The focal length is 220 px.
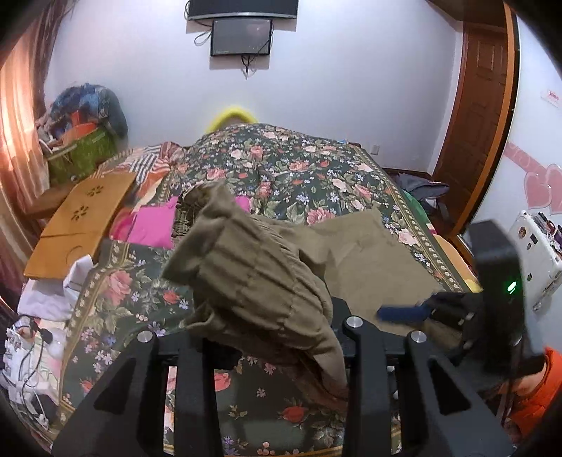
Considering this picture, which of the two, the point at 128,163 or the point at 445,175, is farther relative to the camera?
the point at 445,175

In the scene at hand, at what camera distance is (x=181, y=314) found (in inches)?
10.11

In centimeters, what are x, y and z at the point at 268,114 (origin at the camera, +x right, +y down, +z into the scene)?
(-10.3, -84.3, 146.9)

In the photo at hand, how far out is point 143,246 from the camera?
1.042 ft

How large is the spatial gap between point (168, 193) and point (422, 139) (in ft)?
7.695

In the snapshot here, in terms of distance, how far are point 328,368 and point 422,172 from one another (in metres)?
2.660

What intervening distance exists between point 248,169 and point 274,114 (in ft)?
3.566

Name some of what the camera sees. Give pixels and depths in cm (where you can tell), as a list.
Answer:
- pink garment (155,225): 38.6 cm
- orange sleeve (537,397)
- dark screen (241,37)
- bed (299,165)
- wooden board (81,221)
- olive-brown pants (253,267): 7.2 cm

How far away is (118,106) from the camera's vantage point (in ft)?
3.437

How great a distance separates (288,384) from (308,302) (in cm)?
14.4

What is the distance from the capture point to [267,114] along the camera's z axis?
4.802 ft

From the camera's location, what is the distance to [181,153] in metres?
0.915

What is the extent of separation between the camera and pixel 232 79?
123.9cm

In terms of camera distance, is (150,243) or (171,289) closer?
(171,289)

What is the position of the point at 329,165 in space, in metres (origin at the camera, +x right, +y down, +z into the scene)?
(0.141, -0.181, 0.612)

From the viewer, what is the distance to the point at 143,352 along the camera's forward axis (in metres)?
0.059

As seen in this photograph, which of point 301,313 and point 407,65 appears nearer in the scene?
point 301,313

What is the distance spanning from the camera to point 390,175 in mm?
2006
